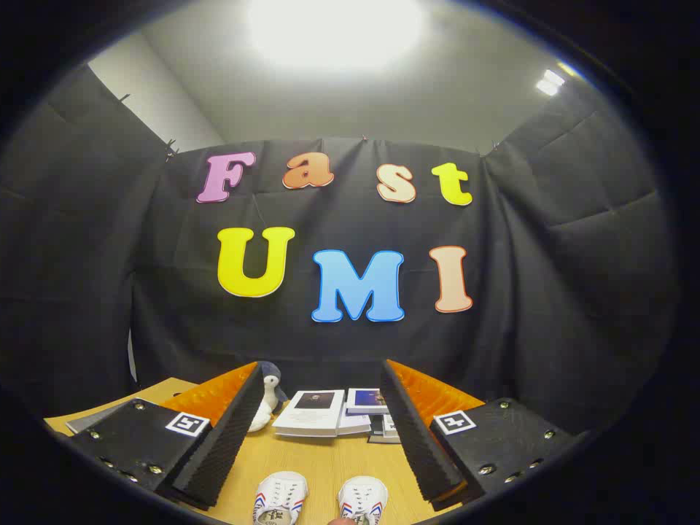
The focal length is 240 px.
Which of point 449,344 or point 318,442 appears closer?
point 318,442

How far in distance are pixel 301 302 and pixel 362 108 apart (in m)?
2.129

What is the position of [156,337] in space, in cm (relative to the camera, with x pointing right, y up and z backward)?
(-85.7, -38.5, -76.0)

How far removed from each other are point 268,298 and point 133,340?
766 millimetres

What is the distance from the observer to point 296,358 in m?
0.830

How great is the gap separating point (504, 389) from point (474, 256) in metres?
0.699

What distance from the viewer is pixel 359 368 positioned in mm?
838

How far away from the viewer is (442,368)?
0.847m

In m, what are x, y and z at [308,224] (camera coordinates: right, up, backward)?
(-0.168, 0.184, -0.972)

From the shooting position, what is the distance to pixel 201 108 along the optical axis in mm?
1628

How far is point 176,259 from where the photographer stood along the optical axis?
86.2 cm

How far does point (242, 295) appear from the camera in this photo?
2.831 feet

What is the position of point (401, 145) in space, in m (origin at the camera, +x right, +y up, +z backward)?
(0.301, 0.741, -1.161)

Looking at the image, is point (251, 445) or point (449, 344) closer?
point (251, 445)

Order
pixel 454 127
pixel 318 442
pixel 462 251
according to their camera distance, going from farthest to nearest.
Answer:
pixel 454 127, pixel 462 251, pixel 318 442

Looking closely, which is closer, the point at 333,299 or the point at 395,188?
the point at 333,299

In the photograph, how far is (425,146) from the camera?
1.170 metres

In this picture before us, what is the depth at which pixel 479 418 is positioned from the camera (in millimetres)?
64

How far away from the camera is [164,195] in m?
0.915

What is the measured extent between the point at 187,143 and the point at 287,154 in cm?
141.2

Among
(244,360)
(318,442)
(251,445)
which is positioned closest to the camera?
(251,445)

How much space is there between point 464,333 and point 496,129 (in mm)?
2399

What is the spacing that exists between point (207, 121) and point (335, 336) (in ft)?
8.795
